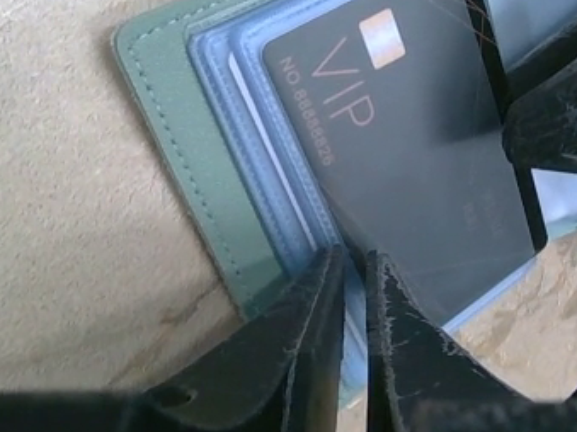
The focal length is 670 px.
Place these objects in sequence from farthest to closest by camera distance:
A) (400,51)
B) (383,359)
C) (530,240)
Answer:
(530,240) > (400,51) > (383,359)

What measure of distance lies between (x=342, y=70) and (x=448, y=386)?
8.0 centimetres

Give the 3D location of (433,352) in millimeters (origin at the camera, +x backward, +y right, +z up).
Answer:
(-89, 20, -18)

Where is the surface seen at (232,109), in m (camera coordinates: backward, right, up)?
(-0.134, -0.011, 0.021)

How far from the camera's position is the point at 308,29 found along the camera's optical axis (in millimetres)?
134

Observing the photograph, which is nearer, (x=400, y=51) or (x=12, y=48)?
(x=12, y=48)

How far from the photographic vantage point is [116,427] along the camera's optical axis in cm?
3.4

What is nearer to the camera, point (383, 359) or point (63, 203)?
point (383, 359)

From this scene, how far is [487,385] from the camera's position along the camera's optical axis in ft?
0.260

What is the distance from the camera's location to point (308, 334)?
99mm

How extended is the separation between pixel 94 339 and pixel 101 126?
41 mm

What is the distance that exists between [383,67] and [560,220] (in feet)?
0.241

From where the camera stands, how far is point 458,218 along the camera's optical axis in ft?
0.520

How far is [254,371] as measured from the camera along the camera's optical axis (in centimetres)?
8.6

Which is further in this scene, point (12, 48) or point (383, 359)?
point (12, 48)

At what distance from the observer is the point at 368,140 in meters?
0.145

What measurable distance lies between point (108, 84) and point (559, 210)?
119 mm

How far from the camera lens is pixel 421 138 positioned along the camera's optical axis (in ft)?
0.491

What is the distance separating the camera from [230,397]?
77mm

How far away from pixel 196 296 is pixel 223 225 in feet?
0.056

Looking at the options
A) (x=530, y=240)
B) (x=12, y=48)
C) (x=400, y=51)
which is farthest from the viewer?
(x=530, y=240)

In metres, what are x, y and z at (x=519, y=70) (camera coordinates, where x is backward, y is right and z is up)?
(-0.152, 0.056, 0.035)
